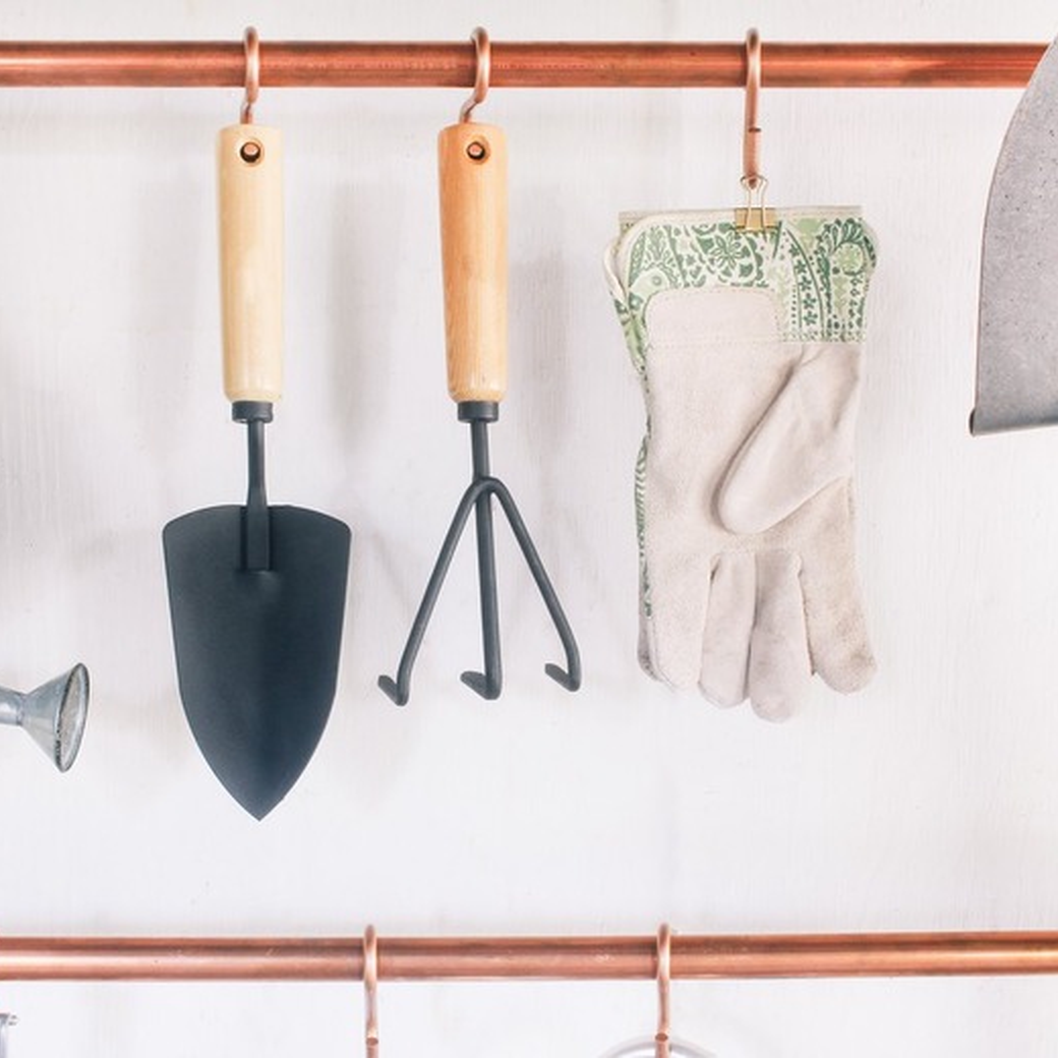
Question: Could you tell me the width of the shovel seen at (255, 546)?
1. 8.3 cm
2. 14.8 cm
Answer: 1.

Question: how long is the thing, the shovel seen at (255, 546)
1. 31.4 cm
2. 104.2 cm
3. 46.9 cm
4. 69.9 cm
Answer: 1.

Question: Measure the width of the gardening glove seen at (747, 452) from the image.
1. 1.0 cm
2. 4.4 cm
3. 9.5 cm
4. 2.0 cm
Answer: 3.

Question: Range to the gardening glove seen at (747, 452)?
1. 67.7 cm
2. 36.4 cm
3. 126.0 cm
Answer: 1.

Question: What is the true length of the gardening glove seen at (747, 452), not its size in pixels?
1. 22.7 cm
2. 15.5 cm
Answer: 1.

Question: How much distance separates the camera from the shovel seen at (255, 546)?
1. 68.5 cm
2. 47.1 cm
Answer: 1.

